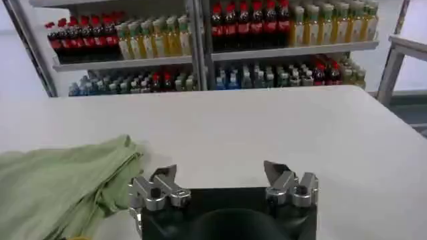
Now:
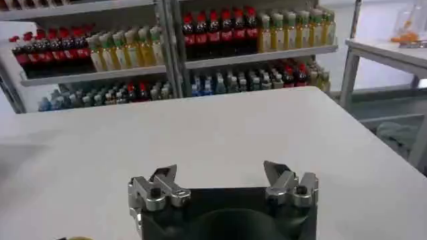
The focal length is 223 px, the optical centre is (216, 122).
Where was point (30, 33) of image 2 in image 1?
[64, 19]
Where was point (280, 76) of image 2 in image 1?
[310, 72]
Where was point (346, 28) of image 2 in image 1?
[391, 23]
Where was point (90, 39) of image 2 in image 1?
[119, 27]
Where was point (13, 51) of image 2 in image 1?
[48, 36]
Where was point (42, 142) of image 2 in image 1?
[68, 127]
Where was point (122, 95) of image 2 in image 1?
[147, 84]
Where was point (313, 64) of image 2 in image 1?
[347, 62]
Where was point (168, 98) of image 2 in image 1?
[191, 90]
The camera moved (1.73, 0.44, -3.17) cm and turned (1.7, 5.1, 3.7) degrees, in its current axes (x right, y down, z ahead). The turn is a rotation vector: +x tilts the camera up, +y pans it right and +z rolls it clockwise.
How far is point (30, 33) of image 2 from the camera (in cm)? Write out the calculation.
Match in image 1: (64, 19)
Lens distortion: small
Without the rotation = (64, 19) rotated by (-1.7, -5.1, -3.7) degrees = (29, 31)
Shift in y = 31 - 33 = -2 px, too small to triangulate
Depth by eye ≈ 129.8 cm
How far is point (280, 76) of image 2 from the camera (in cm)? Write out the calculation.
Match in image 1: (310, 72)
Lens distortion: small
Without the rotation = (310, 72) rotated by (-1.7, -5.1, -3.7) degrees = (284, 75)
Shift in x = 284 - 280 = 4 px, too small to triangulate
Depth by eye ≈ 135.2 cm
